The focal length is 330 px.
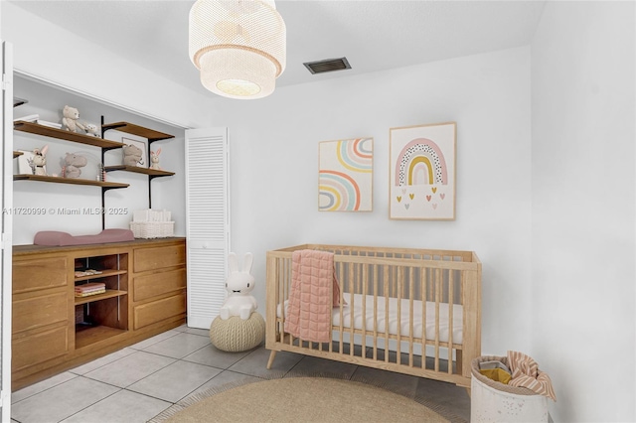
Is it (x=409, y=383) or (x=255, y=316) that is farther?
(x=255, y=316)

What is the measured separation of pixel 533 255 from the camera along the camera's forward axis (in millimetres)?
2348

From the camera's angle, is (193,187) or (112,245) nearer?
(112,245)

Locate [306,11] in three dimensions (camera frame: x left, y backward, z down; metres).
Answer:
(0.07, -2.05, -1.24)

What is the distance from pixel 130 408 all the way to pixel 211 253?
5.22ft

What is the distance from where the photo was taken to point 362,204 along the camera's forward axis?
9.51 ft

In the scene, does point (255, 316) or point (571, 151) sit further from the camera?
point (255, 316)

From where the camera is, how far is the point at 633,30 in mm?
1008

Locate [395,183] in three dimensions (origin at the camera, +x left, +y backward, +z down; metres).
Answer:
(-0.64, -2.78, -0.24)

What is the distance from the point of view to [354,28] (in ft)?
7.34

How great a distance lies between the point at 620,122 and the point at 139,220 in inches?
146

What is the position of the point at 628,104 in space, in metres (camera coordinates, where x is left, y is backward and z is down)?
(-0.98, -1.04, -0.34)

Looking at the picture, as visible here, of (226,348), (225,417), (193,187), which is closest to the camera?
(225,417)

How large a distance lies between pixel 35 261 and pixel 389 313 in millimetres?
2423

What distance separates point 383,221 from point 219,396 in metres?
1.77

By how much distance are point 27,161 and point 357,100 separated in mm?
2716

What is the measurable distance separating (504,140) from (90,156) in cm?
369

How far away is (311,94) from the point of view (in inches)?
123

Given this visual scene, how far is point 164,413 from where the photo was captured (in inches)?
74.4

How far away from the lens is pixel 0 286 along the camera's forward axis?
176 centimetres

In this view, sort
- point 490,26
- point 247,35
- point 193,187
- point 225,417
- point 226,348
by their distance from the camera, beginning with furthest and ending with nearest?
point 193,187 → point 226,348 → point 490,26 → point 225,417 → point 247,35

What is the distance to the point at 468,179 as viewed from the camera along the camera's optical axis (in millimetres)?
2586

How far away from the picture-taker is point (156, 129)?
3.83 m
